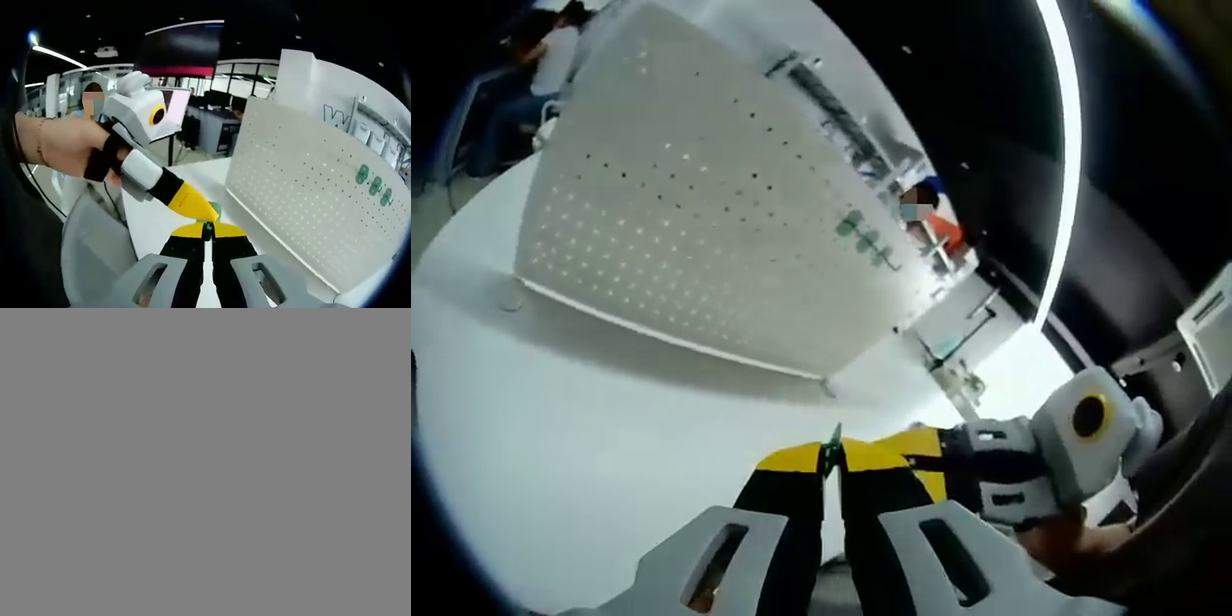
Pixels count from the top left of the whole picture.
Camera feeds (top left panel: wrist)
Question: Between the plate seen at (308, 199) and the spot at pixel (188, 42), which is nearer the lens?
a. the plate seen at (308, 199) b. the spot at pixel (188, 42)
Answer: a

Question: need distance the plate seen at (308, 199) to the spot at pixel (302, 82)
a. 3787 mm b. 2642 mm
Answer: b

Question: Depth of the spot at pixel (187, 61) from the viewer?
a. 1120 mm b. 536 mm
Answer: b

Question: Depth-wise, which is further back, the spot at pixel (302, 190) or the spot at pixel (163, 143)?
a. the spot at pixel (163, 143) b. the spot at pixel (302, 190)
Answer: a

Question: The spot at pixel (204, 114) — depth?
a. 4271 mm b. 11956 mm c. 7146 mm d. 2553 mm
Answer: d

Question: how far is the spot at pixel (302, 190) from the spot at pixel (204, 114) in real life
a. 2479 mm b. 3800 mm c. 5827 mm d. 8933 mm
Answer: a

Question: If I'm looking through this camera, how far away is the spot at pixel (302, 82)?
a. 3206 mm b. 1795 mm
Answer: b

